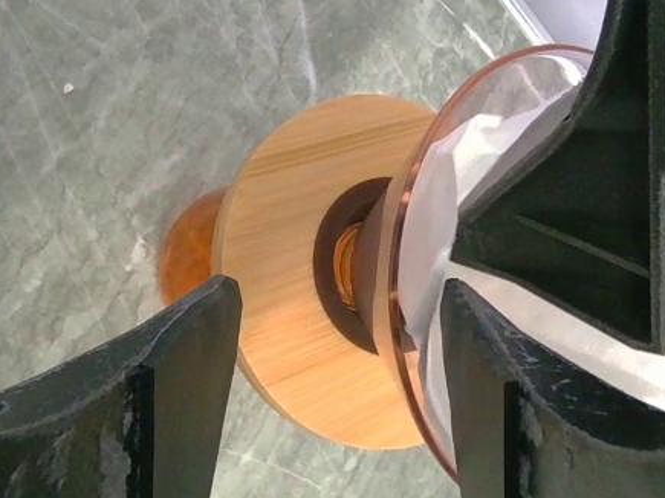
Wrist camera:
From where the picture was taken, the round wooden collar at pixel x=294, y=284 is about 20.7 cm away.
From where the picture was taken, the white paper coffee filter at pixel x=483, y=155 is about 13.9 cm away.
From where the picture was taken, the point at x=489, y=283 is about 15.4 cm away.
